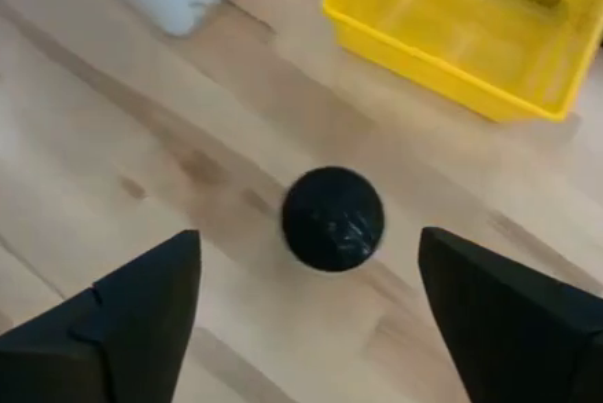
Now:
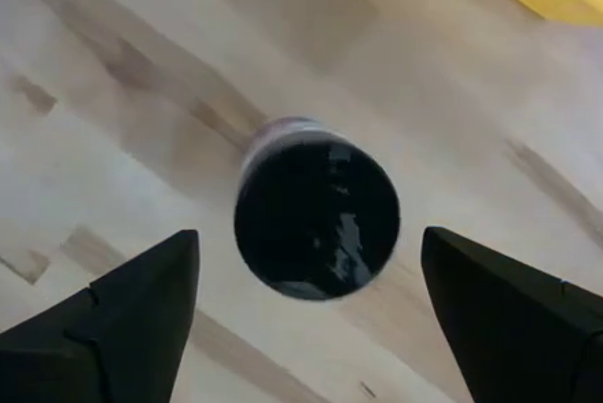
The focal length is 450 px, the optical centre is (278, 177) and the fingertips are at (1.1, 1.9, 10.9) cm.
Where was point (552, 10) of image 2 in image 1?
[498, 114]
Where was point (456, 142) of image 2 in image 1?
[449, 215]
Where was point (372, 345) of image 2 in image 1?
[398, 395]
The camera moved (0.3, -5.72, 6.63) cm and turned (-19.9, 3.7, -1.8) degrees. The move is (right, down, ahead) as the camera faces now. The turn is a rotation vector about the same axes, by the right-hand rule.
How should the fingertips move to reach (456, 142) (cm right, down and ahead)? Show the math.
In image 1: (449, 215)
Lens distortion: small
Corrected for the turn = (449, 215) rotated by (19.9, -3.7, 1.8) degrees = (422, 62)
Parallax in y = 62 - 142 = -80 px
Pixels from centre = 62 - 177 = -115 px
Depth = (focal length × move down - pixels from centre × move ahead) / parallax = (450 × (-5.72) - (-115) × 6.63) / (-80) = (-2574 - (-762.45)) / (-80) = -1811.55 / (-80) = 22.6 cm
Right of the camera = (x - centre x) × depth / focal length = (456 - 278) × 22.6 / 450 = 8.9 cm
Down from the camera = (y - centre y) × depth / focal length = (142 - 177) × 22.6 / 450 = -1.8 cm
Offset = (right, down, depth) - fingertips = (8.9, -1.8, 22.6) - (1.1, 1.9, 10.9) = (7.8, -3.7, 11.7) cm
Would closing now pinch that exact spot? no
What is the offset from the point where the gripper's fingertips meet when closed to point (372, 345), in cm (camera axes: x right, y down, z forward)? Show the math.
In image 1: (398, 395)
Lens distortion: small
Corrected for the turn = (398, 395) rotated by (19.9, -3.7, 1.8) degrees = (353, 225)
Parallax in y = 225 - 345 = -120 px
Pixels from centre = 225 - 177 = 48 px
Depth = (focal length × move down - pixels from centre × move ahead) / parallax = (450 × (-5.72) - 48 × 6.63) / (-120) = (-2574 - 318.24) / (-120) = -2892.24 / (-120) = 24.1 cm
Right of the camera = (x - centre x) × depth / focal length = (372 - 278) × 24.1 / 450 = 5.0 cm
Down from the camera = (y - centre y) × depth / focal length = (345 - 177) × 24.1 / 450 = 9.0 cm
Offset = (right, down, depth) - fingertips = (5.0, 9.0, 24.1) - (1.1, 1.9, 10.9) = (3.9, 7.1, 13.2) cm
Would closing now pinch that exact spot? no
